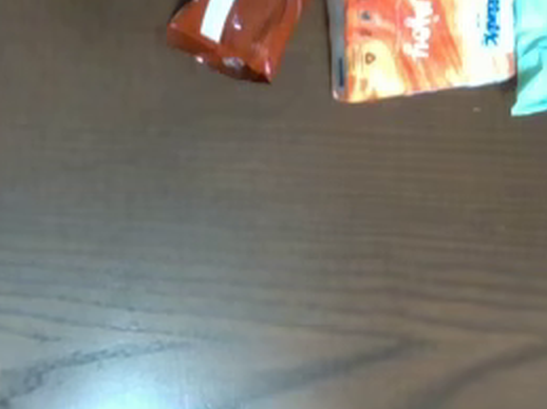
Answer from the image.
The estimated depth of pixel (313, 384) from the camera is 335 millimeters.
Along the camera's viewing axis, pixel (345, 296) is 334 millimeters out.
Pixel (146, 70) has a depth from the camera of 302 millimeters.
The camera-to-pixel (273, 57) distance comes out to 294 millimeters.
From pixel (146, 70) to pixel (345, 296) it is 140 millimeters.
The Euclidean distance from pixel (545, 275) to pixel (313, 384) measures 126 millimeters.
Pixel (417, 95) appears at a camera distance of 330 millimeters.
